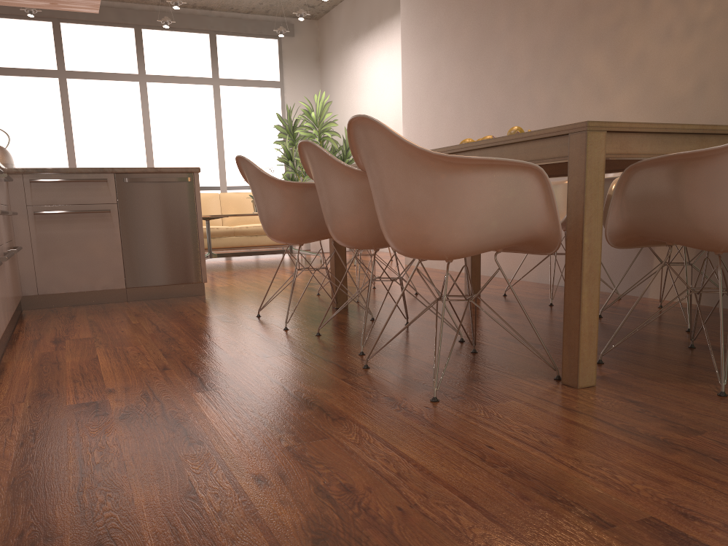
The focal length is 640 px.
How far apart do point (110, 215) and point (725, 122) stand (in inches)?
145

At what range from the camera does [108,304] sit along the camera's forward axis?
4.32 m

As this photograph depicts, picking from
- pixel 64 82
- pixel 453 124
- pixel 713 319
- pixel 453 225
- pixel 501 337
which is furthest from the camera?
pixel 64 82

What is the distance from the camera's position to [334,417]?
5.92 ft

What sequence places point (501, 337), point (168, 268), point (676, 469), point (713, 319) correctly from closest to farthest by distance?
point (676, 469), point (501, 337), point (713, 319), point (168, 268)

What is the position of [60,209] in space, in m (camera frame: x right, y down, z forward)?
(-1.97, -0.41, 4.21)

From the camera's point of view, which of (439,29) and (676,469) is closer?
(676,469)

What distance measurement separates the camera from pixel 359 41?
891 cm

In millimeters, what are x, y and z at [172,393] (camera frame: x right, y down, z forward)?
(-637, 398, 2100)

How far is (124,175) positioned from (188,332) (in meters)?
1.65

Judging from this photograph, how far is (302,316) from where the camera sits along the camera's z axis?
357 cm

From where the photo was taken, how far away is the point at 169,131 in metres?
9.37

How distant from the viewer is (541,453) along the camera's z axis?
1491mm

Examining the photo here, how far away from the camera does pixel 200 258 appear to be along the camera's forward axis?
15.1 ft

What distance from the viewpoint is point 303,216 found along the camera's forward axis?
10.5ft

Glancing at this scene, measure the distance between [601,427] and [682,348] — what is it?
1.08 meters

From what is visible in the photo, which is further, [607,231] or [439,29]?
[439,29]

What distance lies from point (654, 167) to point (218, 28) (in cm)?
863

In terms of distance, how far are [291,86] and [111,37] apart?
8.41 ft

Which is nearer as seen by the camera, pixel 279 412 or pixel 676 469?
pixel 676 469

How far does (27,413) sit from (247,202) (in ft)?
22.6

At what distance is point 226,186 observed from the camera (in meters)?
9.76

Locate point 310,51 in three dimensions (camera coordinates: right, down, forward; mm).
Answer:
(-822, -3353, 10172)
